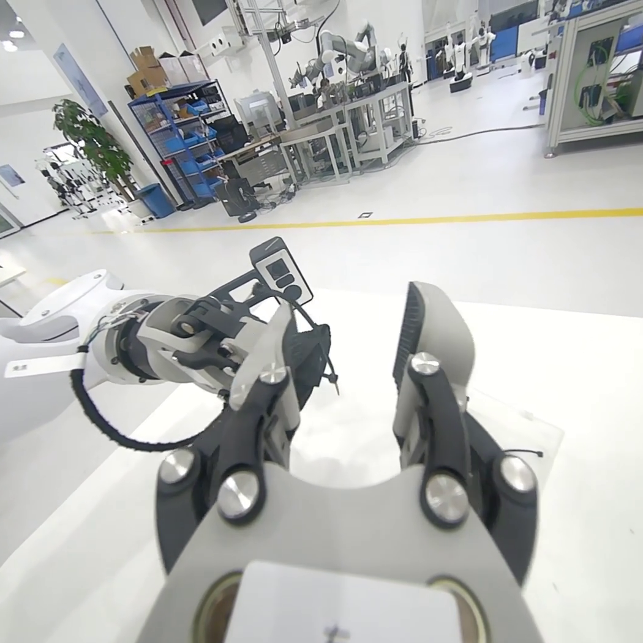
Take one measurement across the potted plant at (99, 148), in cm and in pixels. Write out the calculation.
Real span ≈ 51.6 cm
Edge pixels: (88, 159), (112, 136)
Apparent span = √((112 − 88)² + (159 − 136)²) = 33 px
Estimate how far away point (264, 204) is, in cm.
369.2
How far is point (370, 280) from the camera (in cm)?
181.8
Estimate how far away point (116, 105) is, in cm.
375.9
